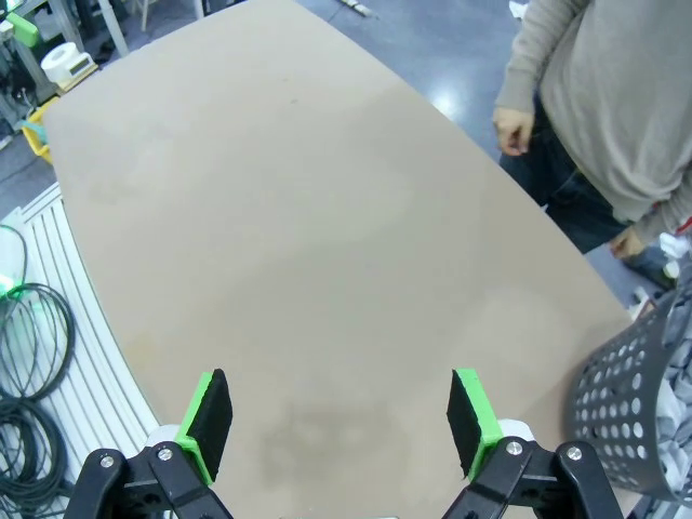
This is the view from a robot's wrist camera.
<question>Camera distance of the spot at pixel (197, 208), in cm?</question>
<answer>51.4 centimeters</answer>
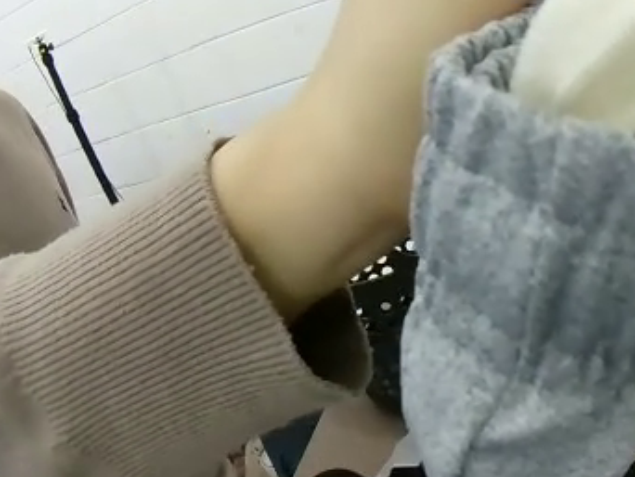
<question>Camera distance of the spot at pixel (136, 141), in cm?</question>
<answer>229.6 centimeters</answer>
